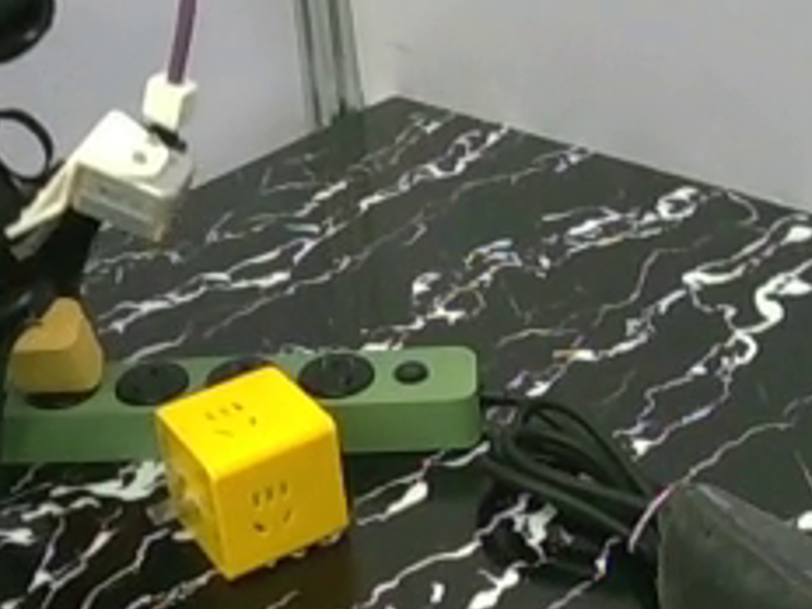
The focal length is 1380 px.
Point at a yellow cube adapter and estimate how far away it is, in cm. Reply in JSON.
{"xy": [250, 449], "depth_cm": 56.0}
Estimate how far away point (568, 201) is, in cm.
83.8
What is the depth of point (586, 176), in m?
0.864
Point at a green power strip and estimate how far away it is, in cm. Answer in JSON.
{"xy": [397, 400], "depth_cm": 63.1}
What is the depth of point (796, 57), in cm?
75.4
